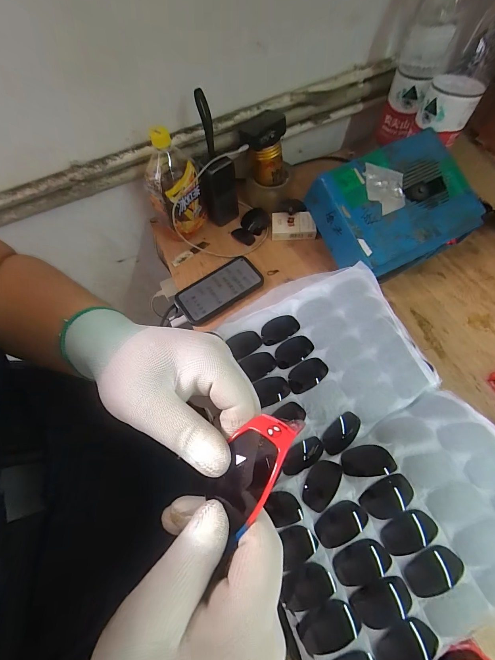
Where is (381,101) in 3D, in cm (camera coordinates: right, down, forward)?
(30.1, -51.3, 68.3)

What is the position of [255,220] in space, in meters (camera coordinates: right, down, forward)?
(0.017, -0.241, 0.648)

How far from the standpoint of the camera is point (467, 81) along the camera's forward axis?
0.518 meters

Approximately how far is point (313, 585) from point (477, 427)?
0.247 meters

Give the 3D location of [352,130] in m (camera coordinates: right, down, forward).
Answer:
(0.258, -0.493, 0.747)

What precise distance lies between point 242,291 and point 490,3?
0.553 m

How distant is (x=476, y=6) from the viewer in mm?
471

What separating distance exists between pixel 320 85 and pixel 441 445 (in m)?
0.671

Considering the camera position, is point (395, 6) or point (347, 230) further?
point (395, 6)

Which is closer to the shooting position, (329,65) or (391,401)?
(391,401)

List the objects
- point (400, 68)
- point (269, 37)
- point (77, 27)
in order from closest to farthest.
point (77, 27), point (269, 37), point (400, 68)

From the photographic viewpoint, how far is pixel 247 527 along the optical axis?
0.150m

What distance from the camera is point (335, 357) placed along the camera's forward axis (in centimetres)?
38.4

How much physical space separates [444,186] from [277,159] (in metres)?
0.297

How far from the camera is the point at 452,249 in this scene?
0.571 metres

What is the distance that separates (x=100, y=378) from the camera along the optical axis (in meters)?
0.177

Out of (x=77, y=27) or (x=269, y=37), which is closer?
(x=77, y=27)

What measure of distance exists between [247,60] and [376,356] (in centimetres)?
52.3

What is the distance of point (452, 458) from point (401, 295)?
1.028 ft

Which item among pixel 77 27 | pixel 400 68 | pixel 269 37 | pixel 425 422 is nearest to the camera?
pixel 425 422

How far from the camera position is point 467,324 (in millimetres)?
518

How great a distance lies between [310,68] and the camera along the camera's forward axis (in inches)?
22.36

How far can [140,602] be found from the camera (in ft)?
0.423
